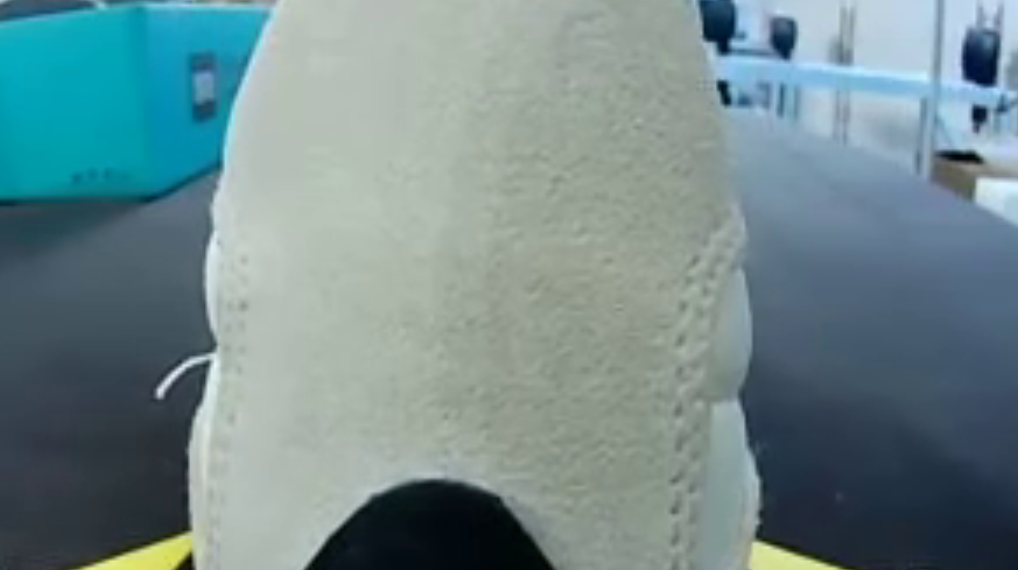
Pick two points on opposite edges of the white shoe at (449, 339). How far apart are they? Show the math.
Actual span ~ 5.9 cm
Endpoints: (215, 325), (746, 357)
Span in pixels = sqrt((746 - 215)**2 + (357 - 325)**2) = 532 px
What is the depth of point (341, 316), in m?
0.075
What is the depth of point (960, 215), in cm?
47.8
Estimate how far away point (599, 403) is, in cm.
7.1
